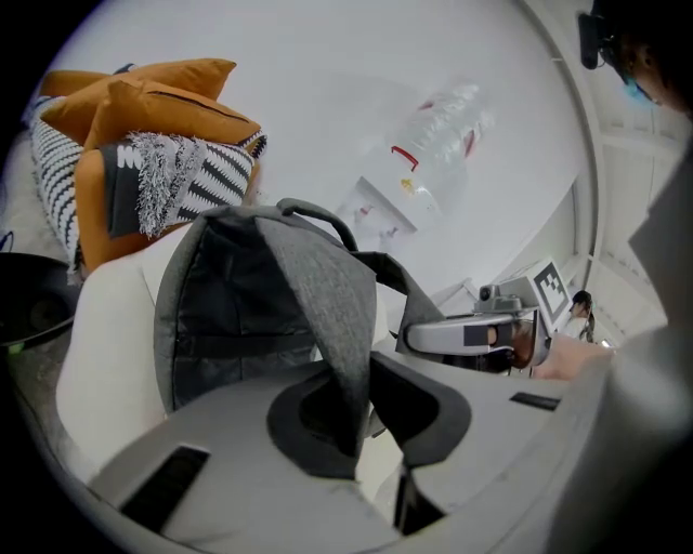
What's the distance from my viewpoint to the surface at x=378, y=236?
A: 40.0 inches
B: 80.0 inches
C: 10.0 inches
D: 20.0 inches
D

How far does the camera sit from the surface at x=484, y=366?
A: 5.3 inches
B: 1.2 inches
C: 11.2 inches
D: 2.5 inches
A

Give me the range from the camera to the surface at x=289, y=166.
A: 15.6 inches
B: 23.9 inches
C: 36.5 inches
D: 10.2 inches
B

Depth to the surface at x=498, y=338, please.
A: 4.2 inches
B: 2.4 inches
A

